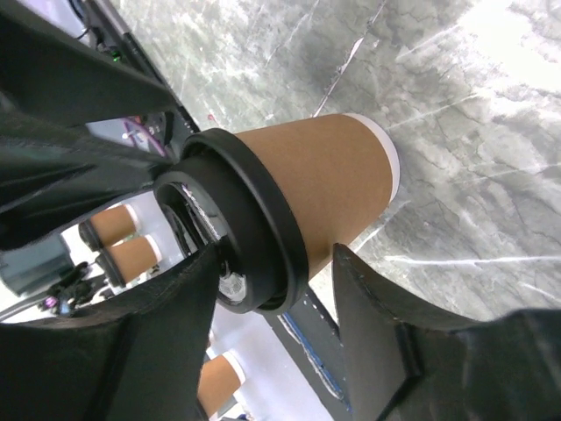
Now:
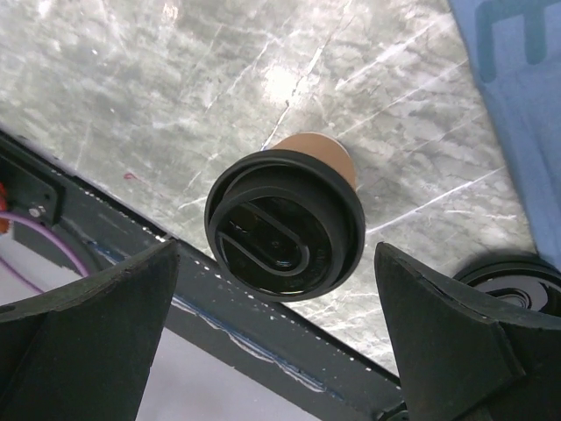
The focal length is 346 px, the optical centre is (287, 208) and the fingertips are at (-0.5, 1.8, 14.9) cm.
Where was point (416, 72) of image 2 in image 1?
[518, 51]
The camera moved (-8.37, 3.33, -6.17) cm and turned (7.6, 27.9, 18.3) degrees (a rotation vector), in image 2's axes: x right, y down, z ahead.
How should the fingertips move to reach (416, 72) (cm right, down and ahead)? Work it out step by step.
In image 1: (518, 51)
Lens distortion: small
Corrected for the turn = (518, 51) rotated by (-7.6, -27.9, -18.3) degrees = (278, 92)
Disparity in x = 278 − 416 = -138 px
Pixels from centre = 278 − 287 = -9 px
Depth = (focal length × move right − pixels from centre × move ahead) / disparity = (346 × (-8.37) − (-9) × (-6.17)) / (-138) = (-2896.02 − 55.53) / (-138) = -2951.55 / (-138) = 21.4 cm
Right of the camera ≈ 8.1 cm
Down from the camera ≈ -8.5 cm
From the fingertips = (right, down, depth) − fingertips = (8.1, -8.5, 21.4) − (-0.5, 1.8, 14.9) = (8.6, -10.3, 6.5) cm
Between the fingers? no
